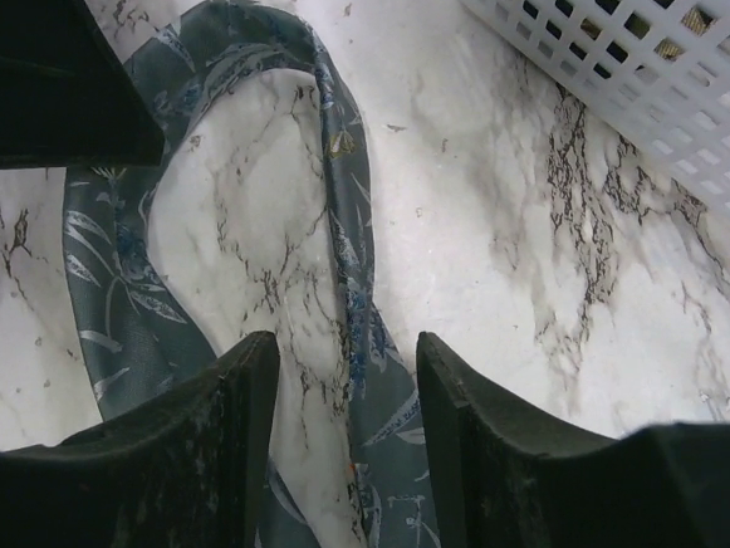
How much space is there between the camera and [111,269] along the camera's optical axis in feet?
0.484

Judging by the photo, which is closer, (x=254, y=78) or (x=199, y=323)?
(x=199, y=323)

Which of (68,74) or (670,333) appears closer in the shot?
(68,74)

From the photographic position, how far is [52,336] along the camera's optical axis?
0.166 metres

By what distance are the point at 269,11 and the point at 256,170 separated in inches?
2.07

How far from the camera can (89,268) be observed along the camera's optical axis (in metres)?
0.141

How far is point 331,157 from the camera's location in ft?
0.508

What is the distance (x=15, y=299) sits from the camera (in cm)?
16.8

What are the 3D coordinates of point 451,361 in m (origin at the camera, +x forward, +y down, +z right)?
(0.114, 0.020, 0.020)

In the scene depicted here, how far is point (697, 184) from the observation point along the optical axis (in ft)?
0.549

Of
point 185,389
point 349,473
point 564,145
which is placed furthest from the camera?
point 564,145

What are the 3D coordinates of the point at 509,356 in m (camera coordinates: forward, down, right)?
(0.170, 0.029, 0.050)

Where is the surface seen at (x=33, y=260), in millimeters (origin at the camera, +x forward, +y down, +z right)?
(172, -5, -117)

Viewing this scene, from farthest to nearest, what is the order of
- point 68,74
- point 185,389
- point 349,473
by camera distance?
1. point 349,473
2. point 68,74
3. point 185,389

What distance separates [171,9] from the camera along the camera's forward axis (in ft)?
0.646

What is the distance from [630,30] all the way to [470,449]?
0.123 meters

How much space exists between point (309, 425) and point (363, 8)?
0.164m

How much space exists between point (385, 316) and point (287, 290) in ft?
0.116

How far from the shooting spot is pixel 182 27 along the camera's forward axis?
6.18 inches

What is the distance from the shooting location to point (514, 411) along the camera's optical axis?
0.278ft

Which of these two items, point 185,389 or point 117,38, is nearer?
point 185,389

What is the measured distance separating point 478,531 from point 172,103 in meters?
0.162

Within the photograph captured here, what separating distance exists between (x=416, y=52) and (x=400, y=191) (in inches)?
2.36
